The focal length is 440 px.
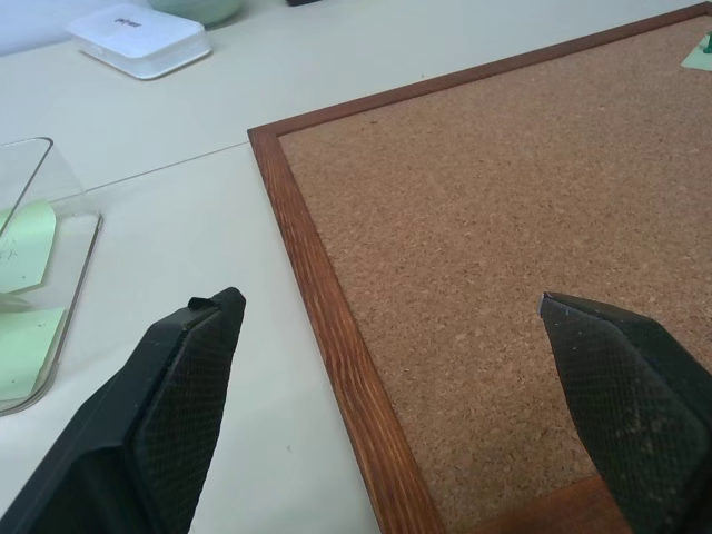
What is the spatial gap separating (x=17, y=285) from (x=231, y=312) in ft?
0.700

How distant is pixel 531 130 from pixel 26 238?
12.53 inches

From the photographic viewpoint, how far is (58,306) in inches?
8.96

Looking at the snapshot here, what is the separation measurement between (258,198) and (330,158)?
52 mm

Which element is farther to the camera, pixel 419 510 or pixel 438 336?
pixel 438 336

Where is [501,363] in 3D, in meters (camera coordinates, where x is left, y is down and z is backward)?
(-0.054, 0.034, -0.166)

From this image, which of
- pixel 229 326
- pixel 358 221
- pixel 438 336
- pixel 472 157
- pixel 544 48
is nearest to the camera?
pixel 229 326

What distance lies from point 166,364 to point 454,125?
0.258m

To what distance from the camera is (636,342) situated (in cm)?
6.9

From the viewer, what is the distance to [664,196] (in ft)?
0.695

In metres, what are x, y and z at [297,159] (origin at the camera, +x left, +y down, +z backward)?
(0.039, -0.074, -0.279)

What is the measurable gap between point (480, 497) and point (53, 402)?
184mm

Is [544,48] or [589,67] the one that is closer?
[589,67]

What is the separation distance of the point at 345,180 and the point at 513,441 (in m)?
0.167

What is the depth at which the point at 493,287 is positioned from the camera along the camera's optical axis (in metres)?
0.189

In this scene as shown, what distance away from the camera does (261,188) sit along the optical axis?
27.3 cm

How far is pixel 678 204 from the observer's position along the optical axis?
20.7 centimetres

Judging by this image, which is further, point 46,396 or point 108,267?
point 108,267

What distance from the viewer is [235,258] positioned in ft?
0.769

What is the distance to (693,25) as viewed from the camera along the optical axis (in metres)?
0.340

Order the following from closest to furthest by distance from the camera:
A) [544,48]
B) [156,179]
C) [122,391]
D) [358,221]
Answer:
1. [122,391]
2. [358,221]
3. [156,179]
4. [544,48]

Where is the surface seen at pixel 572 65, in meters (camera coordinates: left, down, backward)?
(-0.159, -0.157, -0.320)

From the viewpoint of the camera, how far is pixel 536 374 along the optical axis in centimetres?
16.1
